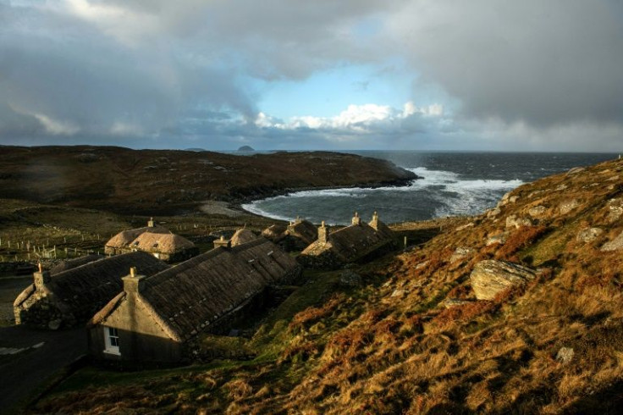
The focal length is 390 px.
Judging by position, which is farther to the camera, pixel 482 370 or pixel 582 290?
pixel 582 290

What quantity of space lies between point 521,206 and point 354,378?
75.6 ft

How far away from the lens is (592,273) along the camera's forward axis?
15719 mm

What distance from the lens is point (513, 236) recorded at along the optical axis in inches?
880

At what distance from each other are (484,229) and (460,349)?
17.1m

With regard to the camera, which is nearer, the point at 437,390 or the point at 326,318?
the point at 437,390

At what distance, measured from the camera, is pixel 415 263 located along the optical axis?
2936 cm

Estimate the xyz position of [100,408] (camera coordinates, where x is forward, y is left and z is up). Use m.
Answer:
(15.12, 8.23, -7.84)

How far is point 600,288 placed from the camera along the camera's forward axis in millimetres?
14320

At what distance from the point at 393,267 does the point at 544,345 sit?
18.0 meters

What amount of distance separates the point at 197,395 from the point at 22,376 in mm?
12566

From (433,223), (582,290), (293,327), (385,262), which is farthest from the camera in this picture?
(433,223)

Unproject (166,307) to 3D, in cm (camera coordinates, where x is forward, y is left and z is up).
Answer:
(2170, 812, -561)

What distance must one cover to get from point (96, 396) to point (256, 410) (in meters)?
8.36

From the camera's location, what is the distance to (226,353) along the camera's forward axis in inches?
816

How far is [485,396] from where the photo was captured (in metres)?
10.4

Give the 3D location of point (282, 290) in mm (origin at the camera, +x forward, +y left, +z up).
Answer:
(30188, 2273, -6423)

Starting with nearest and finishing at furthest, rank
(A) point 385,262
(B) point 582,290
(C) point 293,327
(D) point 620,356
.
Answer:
(D) point 620,356, (B) point 582,290, (C) point 293,327, (A) point 385,262

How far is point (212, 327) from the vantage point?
2297 centimetres

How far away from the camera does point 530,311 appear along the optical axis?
1541cm

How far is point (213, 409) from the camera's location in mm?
14109

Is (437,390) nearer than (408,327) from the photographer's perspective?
Yes

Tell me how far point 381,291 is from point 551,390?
15.6 meters
